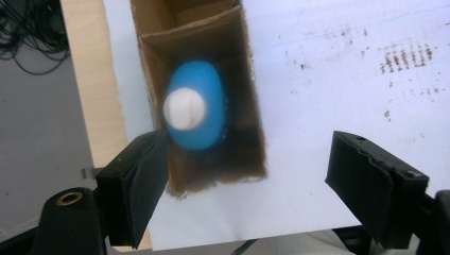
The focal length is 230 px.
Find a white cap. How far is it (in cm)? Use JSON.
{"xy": [185, 105], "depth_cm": 17.2}
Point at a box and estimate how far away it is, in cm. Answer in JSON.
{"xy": [192, 29], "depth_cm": 20.9}
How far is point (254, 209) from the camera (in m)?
0.371
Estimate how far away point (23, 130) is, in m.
1.166
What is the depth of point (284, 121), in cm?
35.9
